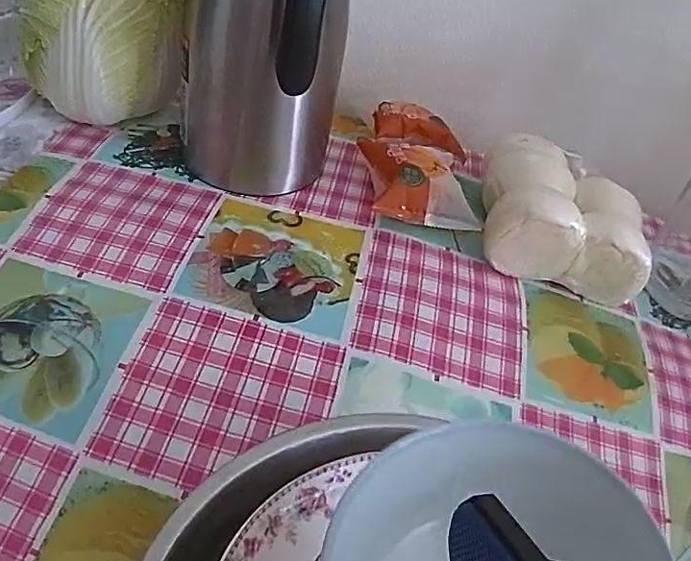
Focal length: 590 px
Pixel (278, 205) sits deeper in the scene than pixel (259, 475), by 0.222 m.
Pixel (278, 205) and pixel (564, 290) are 0.246 m apart.
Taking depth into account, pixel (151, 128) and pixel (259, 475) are 0.378 m apart.
